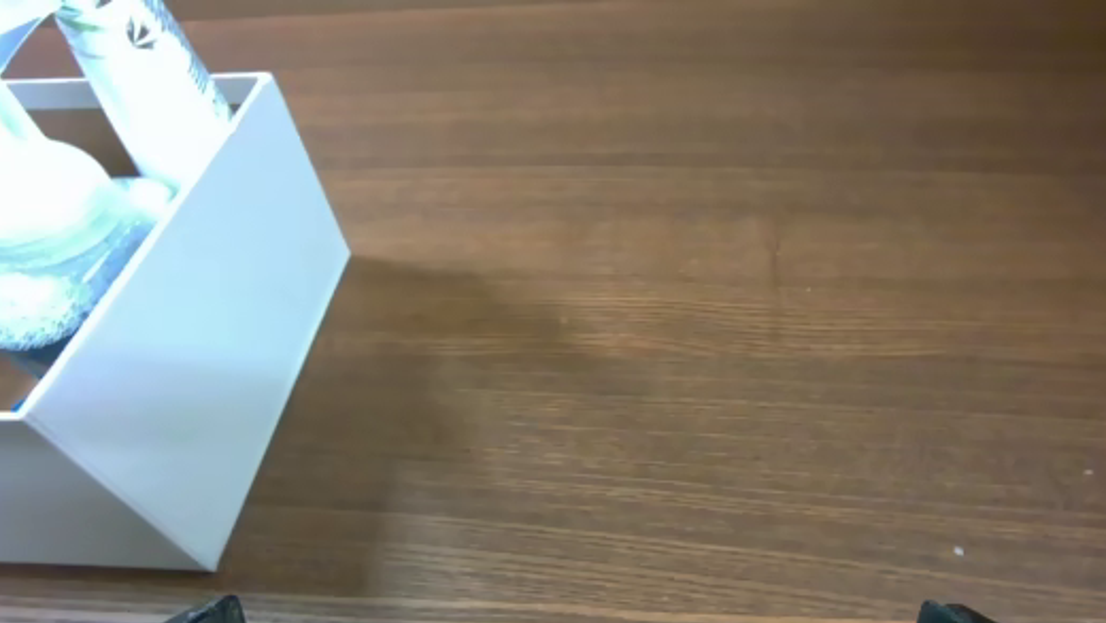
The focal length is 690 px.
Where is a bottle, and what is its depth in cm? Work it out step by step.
Location: (164, 105)
Edge pixels: (103, 105), (192, 52)
Size in the image = sqrt((192 - 103)**2 + (105 - 52)**2) = 104 px
Real size ~ 3.6 cm
Distance = focal length * real size / size in the image = 690 * 3.6 / 104 = 23.9 cm
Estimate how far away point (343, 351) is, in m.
0.33
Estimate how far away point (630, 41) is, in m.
0.51
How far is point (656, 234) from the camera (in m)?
0.37
